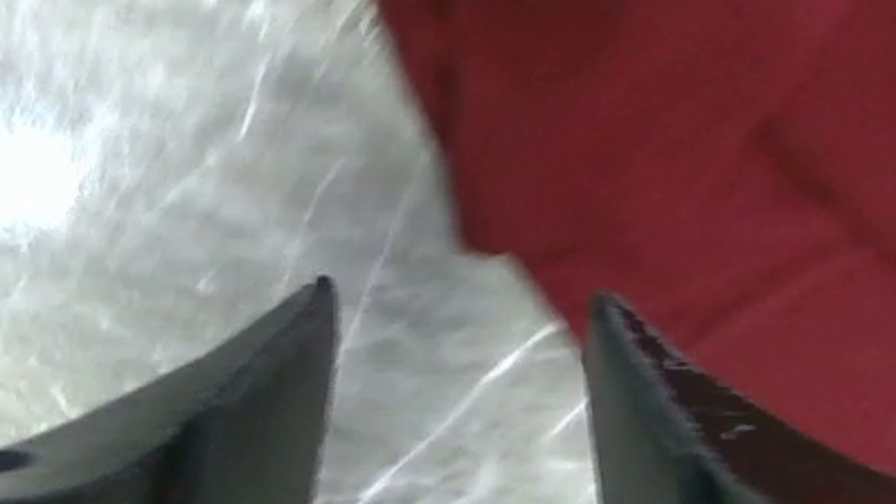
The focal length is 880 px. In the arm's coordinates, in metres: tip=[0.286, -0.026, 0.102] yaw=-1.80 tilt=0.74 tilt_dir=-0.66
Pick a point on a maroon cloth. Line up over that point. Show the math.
Maroon cloth: at (800, 46)
Spot straight below the gripper: (352, 197)
Offset right in the picture ~ 0.105 m
Offset up in the picture ~ 0.041 m
Picture right, in the arm's axes = (cos(yaw), sin(yaw)) = (cos(-1.80), sin(-1.80)) = (-0.227, -0.974)
Picture up, in the arm's axes = (-sin(yaw), cos(yaw)) = (0.974, -0.227)
Move = offset right * picture right + offset up * picture up = 0.105 * (-0.227, -0.974) + 0.041 * (0.974, -0.227) = (0.016, -0.112) m
Goal = tip + move = (0.286, -0.026) + (0.016, -0.112) = (0.302, -0.138) m
Distance to move = sqrt(0.016**2 + (-0.112)**2) = 0.113 m
Lined up already (within 0.02 m)? 0.113 >= 0.02, so no
